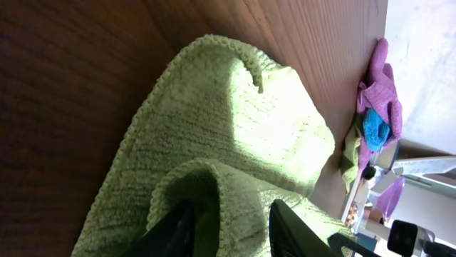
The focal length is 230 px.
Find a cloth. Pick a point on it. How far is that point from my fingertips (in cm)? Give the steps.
Where the fingertips would meet: at (227, 210), depth: about 9.5 cm
Cloth: at (375, 128), depth: about 45.2 cm
Ahead = object depth - fingertip depth = 45.2 - 9.5 = 35.7 cm
Right of the fingertips: about 28.8 cm
Down from the fingertips: about -3.5 cm
Straight-line distance = sqrt(ahead^2 + right^2 + down^2) = sqrt(35.7^2 + 28.8^2 + (-3.5)^2) = 46.0 cm
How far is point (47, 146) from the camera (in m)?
0.063
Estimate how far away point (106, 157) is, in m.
0.077
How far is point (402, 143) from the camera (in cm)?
131.0
